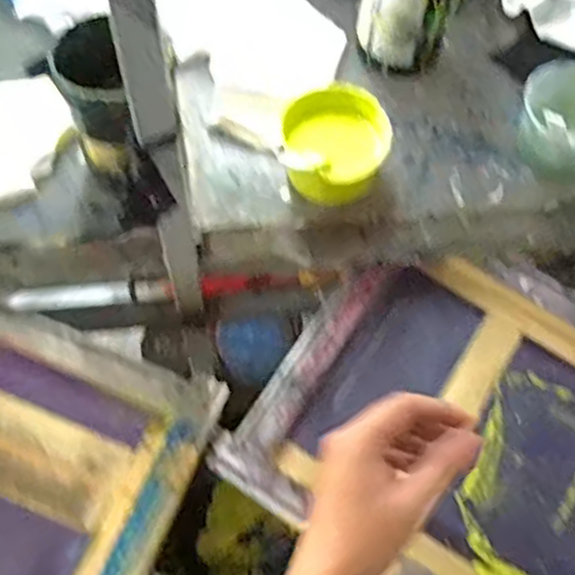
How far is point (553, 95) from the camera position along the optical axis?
77.6 cm

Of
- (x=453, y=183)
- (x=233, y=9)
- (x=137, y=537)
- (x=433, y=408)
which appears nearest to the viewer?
(x=433, y=408)

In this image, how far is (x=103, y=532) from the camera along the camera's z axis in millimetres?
722

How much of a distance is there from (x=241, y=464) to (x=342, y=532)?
356 mm

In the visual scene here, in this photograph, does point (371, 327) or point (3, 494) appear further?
point (371, 327)

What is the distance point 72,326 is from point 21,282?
72 millimetres

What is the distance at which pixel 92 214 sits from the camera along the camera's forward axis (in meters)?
0.747

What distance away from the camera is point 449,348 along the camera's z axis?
0.835 m

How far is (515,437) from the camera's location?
0.780 metres

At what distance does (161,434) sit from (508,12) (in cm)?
67.3

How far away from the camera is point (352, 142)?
2.422ft

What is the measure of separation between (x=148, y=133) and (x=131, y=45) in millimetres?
79

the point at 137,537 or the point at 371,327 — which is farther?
the point at 371,327

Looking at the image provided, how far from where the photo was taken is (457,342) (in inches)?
32.93

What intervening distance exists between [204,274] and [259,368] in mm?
370

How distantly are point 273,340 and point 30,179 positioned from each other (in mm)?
512

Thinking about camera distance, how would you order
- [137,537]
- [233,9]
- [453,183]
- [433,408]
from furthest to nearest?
[233,9] > [453,183] > [137,537] > [433,408]

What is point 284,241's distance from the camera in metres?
0.781

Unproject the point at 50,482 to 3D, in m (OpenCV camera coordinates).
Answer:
(-0.245, 0.202, 0.740)

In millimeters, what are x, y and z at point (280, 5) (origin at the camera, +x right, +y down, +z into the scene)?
(-8, -361, 888)

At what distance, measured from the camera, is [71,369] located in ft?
2.551

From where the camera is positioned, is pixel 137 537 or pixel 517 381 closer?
pixel 137 537

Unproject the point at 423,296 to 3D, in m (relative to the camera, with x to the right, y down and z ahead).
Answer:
(0.164, 0.010, 0.835)
